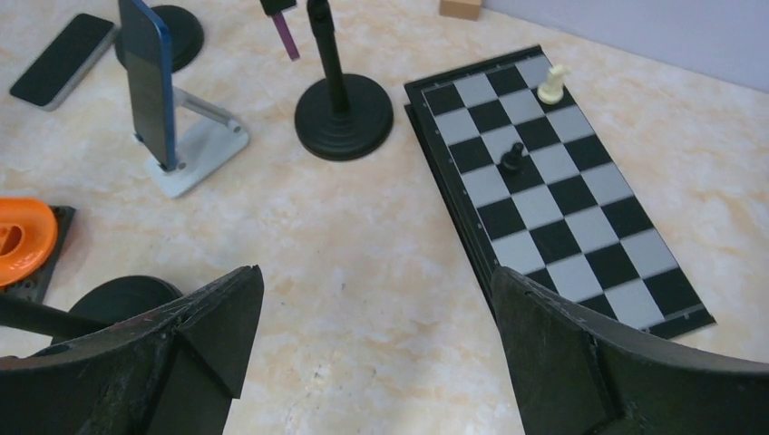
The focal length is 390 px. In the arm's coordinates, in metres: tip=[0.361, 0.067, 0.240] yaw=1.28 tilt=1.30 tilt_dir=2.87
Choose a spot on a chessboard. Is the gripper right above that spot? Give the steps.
Chessboard: at (551, 219)
Going straight down, the gripper lands at: (390, 346)
Error right in the picture: about 0.148 m
Error up in the picture: about 0.105 m
Picture right, in the arm's axes = (cos(yaw), sin(yaw)) = (cos(1.28), sin(1.28)) = (0.287, 0.958)
Picture up, in the arm's axes = (-sin(yaw), cos(yaw)) = (-0.958, 0.287)
Move = error right * picture right + error up * picture up = 0.148 * (0.287, 0.958) + 0.105 * (-0.958, 0.287) = (-0.058, 0.172) m
Goal = tip + move = (0.361, 0.067) + (-0.058, 0.172) = (0.303, 0.239) m
Length of the move = sqrt((-0.058)^2 + 0.172^2) = 0.182 m
Lined up (within 0.02 m)? 0.182 >= 0.02, so no
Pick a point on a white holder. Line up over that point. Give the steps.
White holder: at (215, 140)
Going straight down, the gripper lands at: (390, 346)
Error right in the picture: about -0.198 m
Error up in the picture: about 0.225 m
Picture right, in the arm's axes = (cos(yaw), sin(yaw)) = (cos(1.28), sin(1.28)) = (0.287, 0.958)
Picture up, in the arm's axes = (-sin(yaw), cos(yaw)) = (-0.958, 0.287)
Move = error right * picture right + error up * picture up = -0.198 * (0.287, 0.958) + 0.225 * (-0.958, 0.287) = (-0.272, -0.125) m
Goal = tip + move = (0.361, 0.067) + (-0.272, -0.125) = (0.089, -0.058) m
Length of the move = sqrt((-0.272)^2 + (-0.125)^2) = 0.299 m
Lined up to begin with (within 0.02 m)? 0.299 >= 0.02, so no
